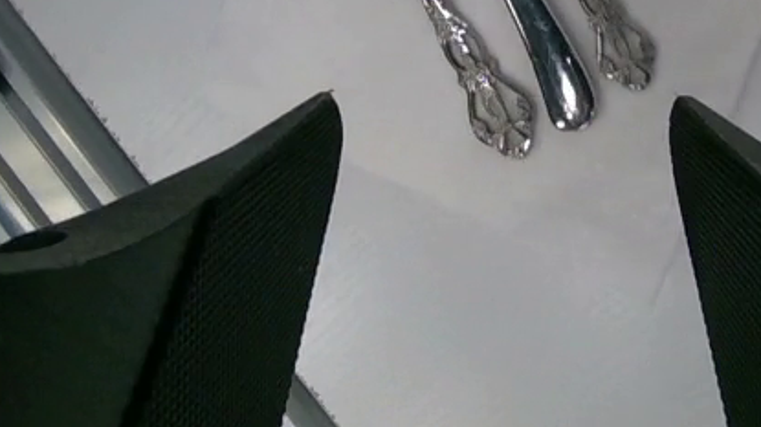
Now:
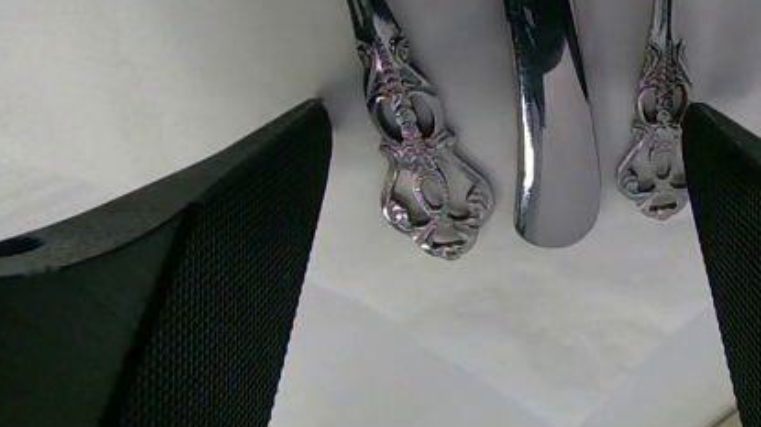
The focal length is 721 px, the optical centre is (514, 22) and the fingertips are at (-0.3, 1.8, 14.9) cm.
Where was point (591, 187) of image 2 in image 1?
[582, 75]
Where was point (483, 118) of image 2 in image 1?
[506, 45]
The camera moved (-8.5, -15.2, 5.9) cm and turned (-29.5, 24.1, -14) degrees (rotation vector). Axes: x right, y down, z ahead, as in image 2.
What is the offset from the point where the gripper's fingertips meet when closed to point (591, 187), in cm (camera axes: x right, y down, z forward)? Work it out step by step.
In image 1: (582, 75)
Lens distortion: small
With the camera's turn undone = (582, 75) rotated by (29.5, -24.1, 14) degrees = (291, -354)
Parallax in y = -354 - 187 = -541 px
Pixels from centre = -354 - 22 = -376 px
Depth = (focal length * move down - pixels from centre * move ahead) / parallax = (721 * (-15.2) - (-376) * 5.9) / (-541) = (-10959.2 - (-2218.4)) / (-541) = -8740.8 / (-541) = 16.2 cm
Right of the camera = (x - centre x) * depth / focal length = (591 - 514) * 16.2 / 721 = 1.7 cm
Down from the camera = (y - centre y) * depth / focal length = (187 - 22) * 16.2 / 721 = 3.7 cm
From the fingertips = (right, down, depth) - fingertips = (1.7, 3.7, 16.2) - (-0.3, 1.8, 14.9) = (2.0, 1.9, 1.3) cm
Is that point where the fingertips would close? no
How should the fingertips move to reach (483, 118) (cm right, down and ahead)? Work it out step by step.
In image 1: (506, 45)
Lens distortion: small
With the camera's turn undone = (506, 45) rotated by (29.5, -24.1, 14) degrees = (201, -427)
Parallax in y = -427 - 118 = -545 px
Pixels from centre = -427 - 22 = -449 px
Depth = (focal length * move down - pixels from centre * move ahead) / parallax = (721 * (-15.2) - (-449) * 5.9) / (-545) = (-10959.2 - (-2649.1)) / (-545) = -8310.1 / (-545) = 15.2 cm
Right of the camera = (x - centre x) * depth / focal length = (483 - 514) * 15.2 / 721 = -0.7 cm
Down from the camera = (y - centre y) * depth / focal length = (118 - 22) * 15.2 / 721 = 2.0 cm
From the fingertips = (right, down, depth) - fingertips = (-0.7, 2.0, 15.2) - (-0.3, 1.8, 14.9) = (-0.4, 0.2, 0.3) cm
Is that point where the fingertips would close? yes
